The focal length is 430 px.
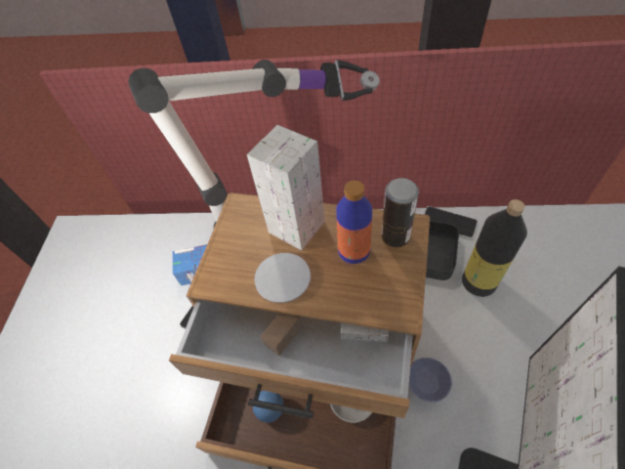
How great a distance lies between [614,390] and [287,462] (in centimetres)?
57.5

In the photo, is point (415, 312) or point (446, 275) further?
point (446, 275)

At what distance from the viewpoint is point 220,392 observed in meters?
0.924

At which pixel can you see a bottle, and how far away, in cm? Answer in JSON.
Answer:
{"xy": [495, 250], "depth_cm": 91.3}

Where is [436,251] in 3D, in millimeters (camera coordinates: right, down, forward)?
(336, 47, 1159)

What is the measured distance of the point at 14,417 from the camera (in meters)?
0.994

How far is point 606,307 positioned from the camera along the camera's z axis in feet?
1.907

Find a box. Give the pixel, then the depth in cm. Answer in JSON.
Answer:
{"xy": [288, 185], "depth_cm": 64.3}

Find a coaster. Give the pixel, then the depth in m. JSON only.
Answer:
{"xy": [282, 277], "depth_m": 0.753}

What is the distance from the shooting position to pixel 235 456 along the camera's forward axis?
0.837 metres

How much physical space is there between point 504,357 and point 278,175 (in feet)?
2.325

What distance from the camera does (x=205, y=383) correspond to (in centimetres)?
100.5

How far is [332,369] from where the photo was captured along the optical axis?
0.738m

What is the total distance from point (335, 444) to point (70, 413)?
2.023ft

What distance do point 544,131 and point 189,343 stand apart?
1295 millimetres

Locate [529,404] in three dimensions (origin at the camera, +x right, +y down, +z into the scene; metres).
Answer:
(0.404, 0.315, 0.793)

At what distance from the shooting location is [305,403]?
95.2 centimetres

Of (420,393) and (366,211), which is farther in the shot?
(420,393)

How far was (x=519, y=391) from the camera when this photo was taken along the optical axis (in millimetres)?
940

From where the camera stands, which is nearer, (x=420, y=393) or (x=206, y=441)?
(x=206, y=441)
